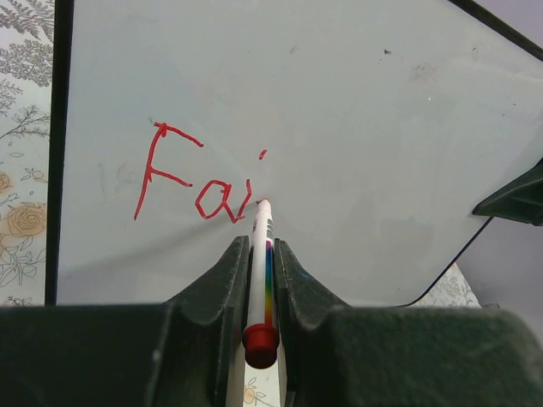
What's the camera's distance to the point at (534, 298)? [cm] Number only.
66.3
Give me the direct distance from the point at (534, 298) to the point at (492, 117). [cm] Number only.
59.1
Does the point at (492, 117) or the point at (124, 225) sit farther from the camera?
point at (492, 117)
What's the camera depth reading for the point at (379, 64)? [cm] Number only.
18.5
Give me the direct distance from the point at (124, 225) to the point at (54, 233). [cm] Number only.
3.3
